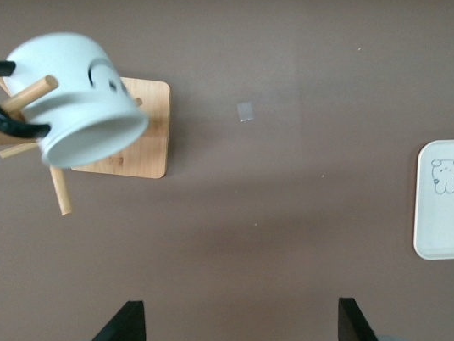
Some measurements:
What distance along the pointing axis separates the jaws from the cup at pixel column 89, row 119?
4.2 inches
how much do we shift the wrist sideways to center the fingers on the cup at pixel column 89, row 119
left 5.1 inches
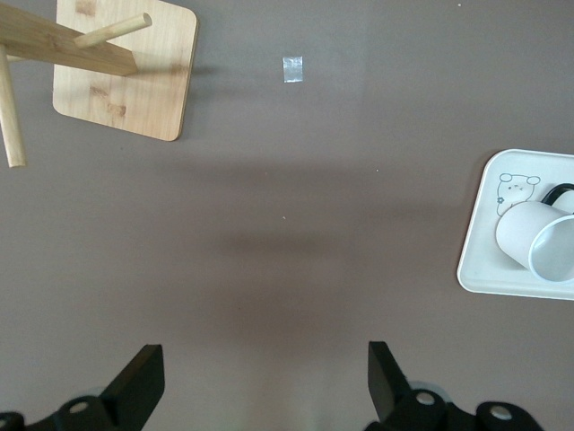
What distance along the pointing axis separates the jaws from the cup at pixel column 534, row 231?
11.0 inches
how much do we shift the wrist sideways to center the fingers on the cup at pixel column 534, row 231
right 12.7 inches
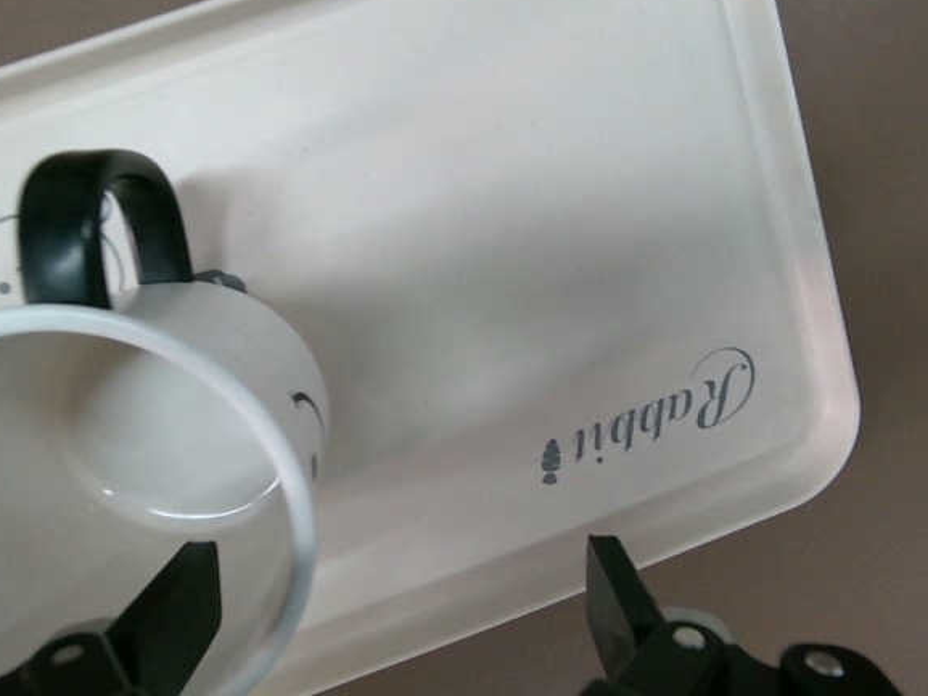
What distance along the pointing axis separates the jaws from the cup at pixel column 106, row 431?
1.6 inches
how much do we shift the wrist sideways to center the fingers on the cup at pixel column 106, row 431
left 4.0 inches
